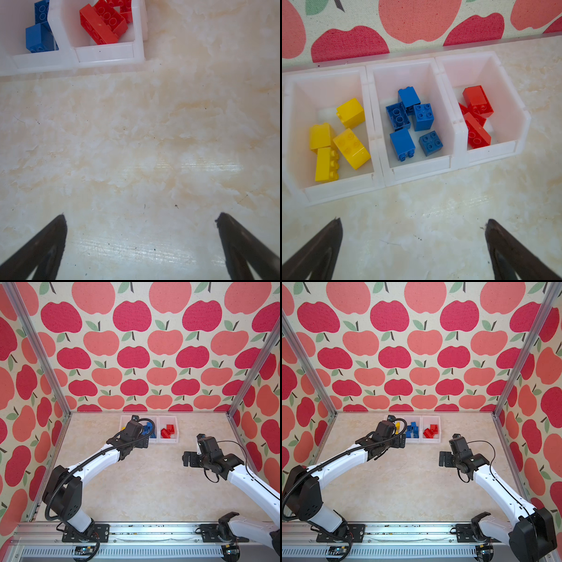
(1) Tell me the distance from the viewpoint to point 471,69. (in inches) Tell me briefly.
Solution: 12.4 in, roughly.
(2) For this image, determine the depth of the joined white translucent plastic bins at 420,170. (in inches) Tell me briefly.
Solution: It's about 9.5 in away.
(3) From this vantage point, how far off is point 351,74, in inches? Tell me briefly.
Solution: Its depth is about 9.8 in.
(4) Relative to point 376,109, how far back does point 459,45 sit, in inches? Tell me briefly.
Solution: Roughly 8.7 in.
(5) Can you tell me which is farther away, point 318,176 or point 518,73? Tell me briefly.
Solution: Point 518,73, by depth.
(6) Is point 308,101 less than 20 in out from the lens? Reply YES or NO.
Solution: YES
